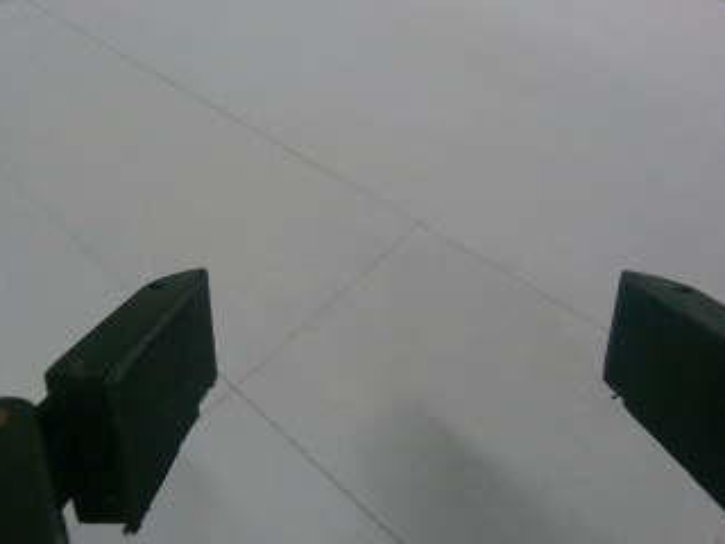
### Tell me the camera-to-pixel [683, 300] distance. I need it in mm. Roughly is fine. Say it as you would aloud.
Eighty millimetres.

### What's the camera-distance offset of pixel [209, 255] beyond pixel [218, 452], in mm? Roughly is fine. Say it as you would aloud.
Forty-seven millimetres.

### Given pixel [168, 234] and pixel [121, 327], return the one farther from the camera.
Pixel [168, 234].

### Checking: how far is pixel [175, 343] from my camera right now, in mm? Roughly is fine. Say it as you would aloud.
Seventy-nine millimetres.

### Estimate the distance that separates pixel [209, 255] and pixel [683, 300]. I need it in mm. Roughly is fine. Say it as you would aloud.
One hundred fifty-two millimetres.

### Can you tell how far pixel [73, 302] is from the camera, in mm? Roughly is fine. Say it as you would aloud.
One hundred seventy-one millimetres.

